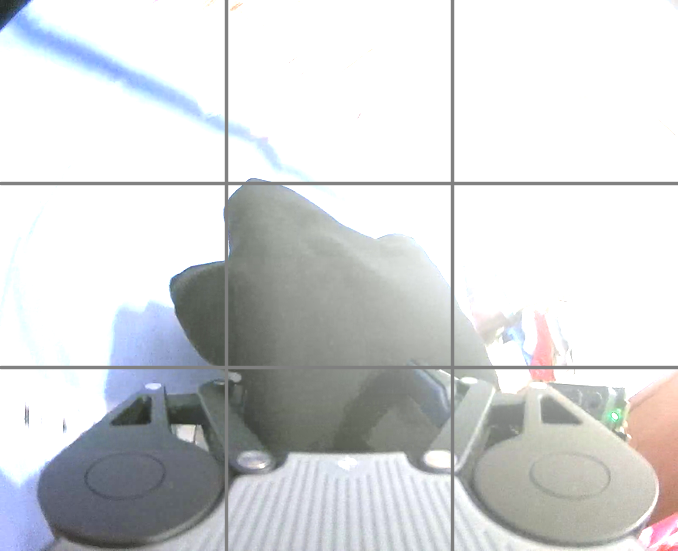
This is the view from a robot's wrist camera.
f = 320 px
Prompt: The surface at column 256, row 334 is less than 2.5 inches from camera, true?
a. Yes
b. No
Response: b. No

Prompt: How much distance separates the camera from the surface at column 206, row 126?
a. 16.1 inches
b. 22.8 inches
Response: a. 16.1 inches

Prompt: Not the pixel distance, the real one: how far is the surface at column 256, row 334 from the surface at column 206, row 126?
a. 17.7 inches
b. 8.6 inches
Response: a. 17.7 inches

